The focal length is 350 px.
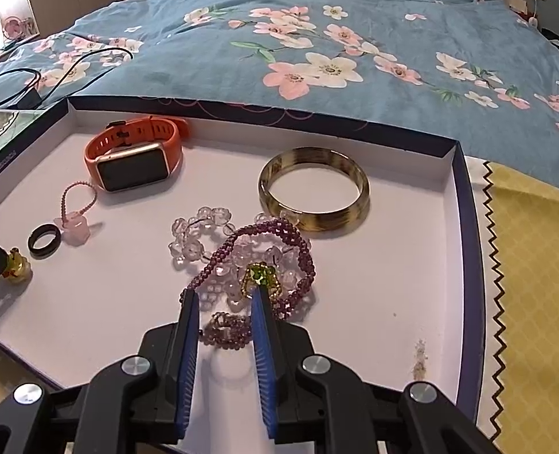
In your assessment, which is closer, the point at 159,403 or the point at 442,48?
the point at 159,403

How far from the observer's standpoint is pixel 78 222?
6.96 inches

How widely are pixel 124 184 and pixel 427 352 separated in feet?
0.622

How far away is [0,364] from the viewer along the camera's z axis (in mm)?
123

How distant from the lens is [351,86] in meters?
0.440

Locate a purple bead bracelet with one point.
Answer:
(226, 327)

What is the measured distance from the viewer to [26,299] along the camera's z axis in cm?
14.9

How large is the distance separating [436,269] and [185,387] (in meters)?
0.135

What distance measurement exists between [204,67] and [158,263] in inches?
14.74

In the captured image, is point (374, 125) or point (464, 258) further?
point (374, 125)

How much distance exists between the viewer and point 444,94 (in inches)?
18.38

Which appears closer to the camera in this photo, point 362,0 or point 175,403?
point 175,403

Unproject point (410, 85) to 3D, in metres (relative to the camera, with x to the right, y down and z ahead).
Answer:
(0.202, -0.205, 0.472)

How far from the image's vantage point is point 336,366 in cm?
8.3

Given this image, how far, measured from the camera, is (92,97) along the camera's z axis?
0.243 metres

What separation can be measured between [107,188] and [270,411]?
174mm

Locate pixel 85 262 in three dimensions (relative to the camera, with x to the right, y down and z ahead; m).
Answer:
(-0.103, 0.020, 0.167)

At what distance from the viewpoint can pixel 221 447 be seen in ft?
0.366
